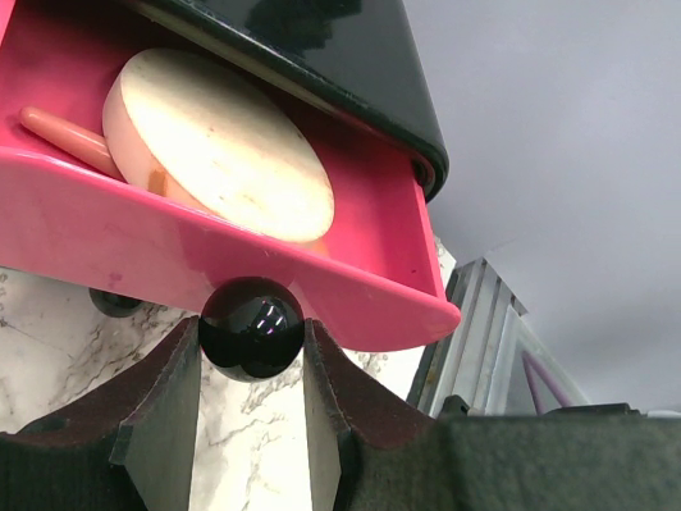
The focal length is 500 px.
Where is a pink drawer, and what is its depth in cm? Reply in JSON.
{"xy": [118, 229], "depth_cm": 12.2}
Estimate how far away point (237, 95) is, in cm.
18.7
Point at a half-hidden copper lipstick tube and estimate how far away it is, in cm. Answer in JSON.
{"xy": [67, 140], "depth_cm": 14.9}
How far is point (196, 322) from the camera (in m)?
0.145
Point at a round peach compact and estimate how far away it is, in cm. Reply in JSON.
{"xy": [214, 146], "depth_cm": 16.3}
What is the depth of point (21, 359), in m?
0.247
